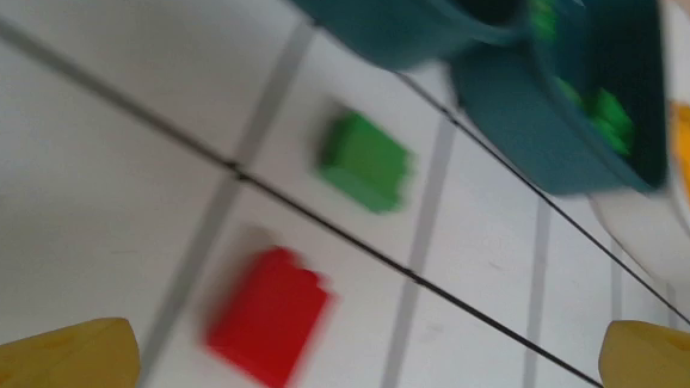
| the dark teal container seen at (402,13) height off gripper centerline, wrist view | 44 mm up |
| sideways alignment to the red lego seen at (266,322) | 34 mm to the left |
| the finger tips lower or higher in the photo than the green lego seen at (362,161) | lower |
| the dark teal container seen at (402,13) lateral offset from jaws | 14 mm to the right |
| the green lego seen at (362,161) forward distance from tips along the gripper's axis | 117 mm |
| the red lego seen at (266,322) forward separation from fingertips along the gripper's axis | 51 mm |
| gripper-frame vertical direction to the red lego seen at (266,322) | down |
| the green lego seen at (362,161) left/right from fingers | 2 mm to the left |
